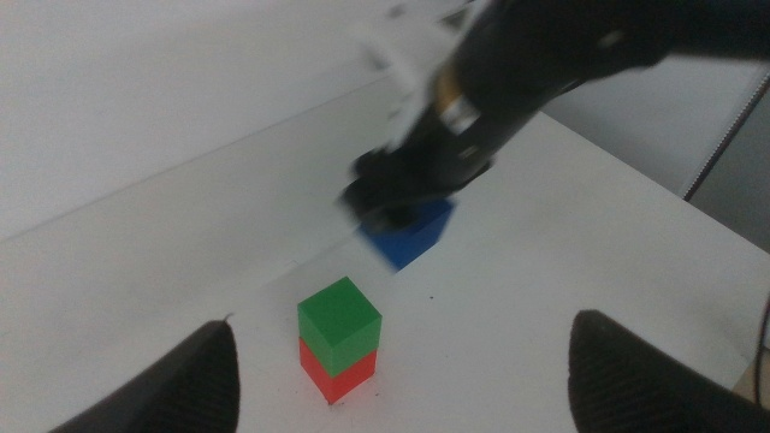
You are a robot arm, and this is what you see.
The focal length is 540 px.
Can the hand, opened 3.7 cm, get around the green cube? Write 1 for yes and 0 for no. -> 0
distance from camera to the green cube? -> About 43.3 cm
